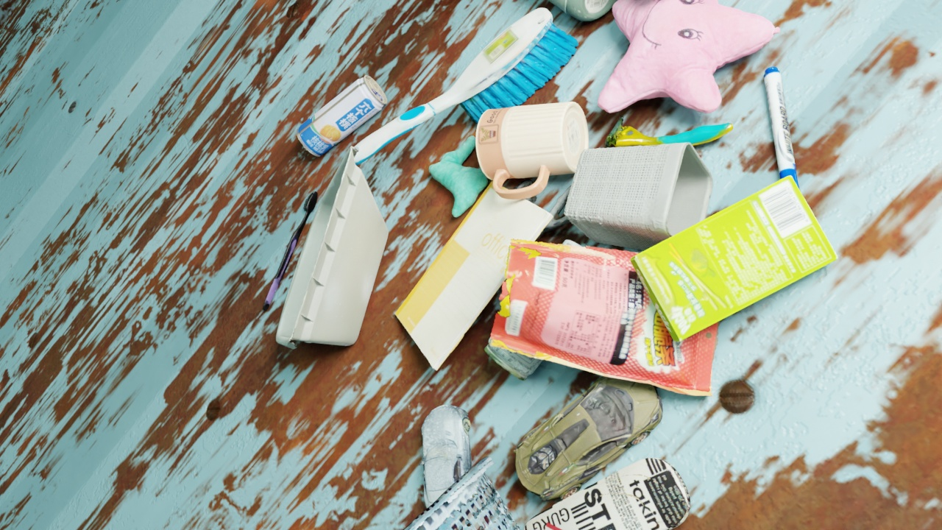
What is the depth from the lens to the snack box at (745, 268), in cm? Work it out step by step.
Opposite edges: (651, 300), (815, 215)
Real span parallel to the image plane ≈ 16.2 cm
Span in pixels = √((815 − 651)² + (300 − 215)²) = 185 px
Focal length ≈ 680 px
Distance from the camera = focal length × real span / span in pixels = 680 × 16.2 / 185 = 59.5 cm
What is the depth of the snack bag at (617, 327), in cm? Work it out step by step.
Opposite edges: (501, 289), (716, 335)
Real span parallel to the image plane ≈ 20.6 cm
Span in pixels = √((716 − 501)² + (335 − 289)²) = 220 px
Distance from the camera = focal length × real span / span in pixels = 680 × 20.6 / 220 = 63.7 cm
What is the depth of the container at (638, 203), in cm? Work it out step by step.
Opposite edges: (568, 195), (711, 194)
Real span parallel to the image plane ≈ 14.3 cm
Span in pixels = √((711 − 568)² + (195 − 194)²) = 143 px
Distance from the camera = focal length × real span / span in pixels = 680 × 14.3 / 143 = 68.0 cm
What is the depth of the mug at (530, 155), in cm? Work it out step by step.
Opposite edges: (476, 144), (588, 144)
Real span parallel to the image plane ≈ 12.7 cm
Span in pixels = 588 − 476 = 112 px
Distance from the camera = focal length × real span / span in pixels = 680 × 12.7 / 112 = 77.1 cm
